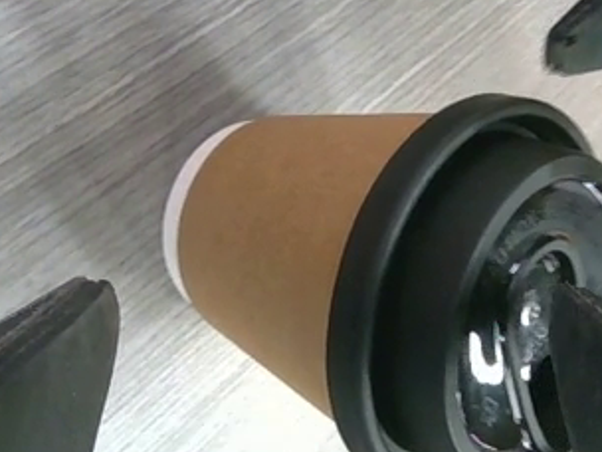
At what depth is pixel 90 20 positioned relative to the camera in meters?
0.191

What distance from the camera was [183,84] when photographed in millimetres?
211

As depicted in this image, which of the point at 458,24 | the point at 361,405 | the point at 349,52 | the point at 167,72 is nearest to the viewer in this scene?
the point at 361,405

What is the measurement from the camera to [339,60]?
24.6 cm

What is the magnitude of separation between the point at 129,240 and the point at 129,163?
0.068 feet

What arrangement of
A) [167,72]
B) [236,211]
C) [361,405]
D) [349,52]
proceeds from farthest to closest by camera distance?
[349,52] → [167,72] → [236,211] → [361,405]

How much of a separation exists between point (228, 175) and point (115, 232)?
3.6 cm

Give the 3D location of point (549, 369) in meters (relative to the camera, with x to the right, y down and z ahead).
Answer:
(0.052, 0.030, 0.159)

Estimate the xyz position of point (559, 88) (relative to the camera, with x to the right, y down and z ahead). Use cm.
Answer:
(11.3, -6.0, 33.1)

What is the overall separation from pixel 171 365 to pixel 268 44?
0.097 meters

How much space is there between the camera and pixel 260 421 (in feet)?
0.840

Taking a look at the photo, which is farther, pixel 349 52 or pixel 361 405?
pixel 349 52

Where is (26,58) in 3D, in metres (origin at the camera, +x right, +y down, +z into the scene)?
(-0.063, -0.039, 0.183)

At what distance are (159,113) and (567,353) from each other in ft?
0.404

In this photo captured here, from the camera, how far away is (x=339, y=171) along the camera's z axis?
16.2 cm

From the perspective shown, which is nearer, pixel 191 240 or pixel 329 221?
pixel 329 221

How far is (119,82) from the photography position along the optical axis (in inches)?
7.84

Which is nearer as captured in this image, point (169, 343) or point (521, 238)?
point (521, 238)

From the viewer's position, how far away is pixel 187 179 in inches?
8.37

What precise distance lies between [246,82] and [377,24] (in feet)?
0.182

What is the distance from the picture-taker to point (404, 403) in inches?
5.74

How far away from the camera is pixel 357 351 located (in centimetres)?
14.2

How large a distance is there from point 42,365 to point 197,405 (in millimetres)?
127
